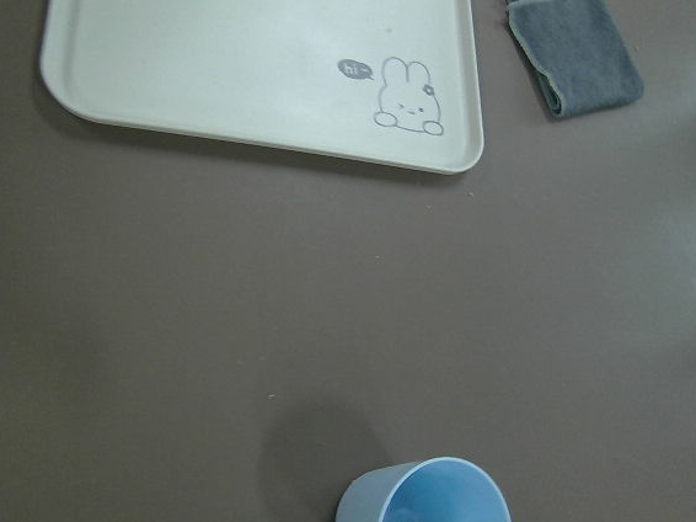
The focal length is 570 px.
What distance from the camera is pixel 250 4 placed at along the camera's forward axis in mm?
413

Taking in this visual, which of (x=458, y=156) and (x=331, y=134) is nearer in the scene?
(x=331, y=134)

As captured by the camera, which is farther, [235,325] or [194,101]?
[194,101]

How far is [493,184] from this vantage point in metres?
0.455

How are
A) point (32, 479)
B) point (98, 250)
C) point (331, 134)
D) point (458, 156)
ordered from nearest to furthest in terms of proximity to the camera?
point (32, 479)
point (98, 250)
point (331, 134)
point (458, 156)

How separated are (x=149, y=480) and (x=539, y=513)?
25.8 centimetres

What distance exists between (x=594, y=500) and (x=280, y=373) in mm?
252

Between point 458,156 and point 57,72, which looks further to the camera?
point 458,156

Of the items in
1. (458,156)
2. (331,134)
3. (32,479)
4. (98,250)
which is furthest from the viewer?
(458,156)

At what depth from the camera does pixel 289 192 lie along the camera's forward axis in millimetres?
386

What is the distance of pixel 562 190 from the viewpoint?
482 millimetres

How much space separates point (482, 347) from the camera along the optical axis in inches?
16.11

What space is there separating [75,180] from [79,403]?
127 mm

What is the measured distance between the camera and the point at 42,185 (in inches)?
12.97

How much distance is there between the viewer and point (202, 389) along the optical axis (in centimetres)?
33.1

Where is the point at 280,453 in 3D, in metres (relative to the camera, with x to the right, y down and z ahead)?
(-0.039, 0.113, 0.337)

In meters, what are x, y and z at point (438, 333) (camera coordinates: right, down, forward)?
(0.063, 0.051, 0.399)

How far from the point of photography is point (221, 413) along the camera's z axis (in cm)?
33.2

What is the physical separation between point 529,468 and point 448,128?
0.853 feet

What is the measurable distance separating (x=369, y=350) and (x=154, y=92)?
21.5cm

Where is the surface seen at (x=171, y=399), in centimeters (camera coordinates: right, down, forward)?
(-9.9, 7.8, 32.4)

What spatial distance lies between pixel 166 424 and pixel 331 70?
268 mm

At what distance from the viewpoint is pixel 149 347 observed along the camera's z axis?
12.86 inches
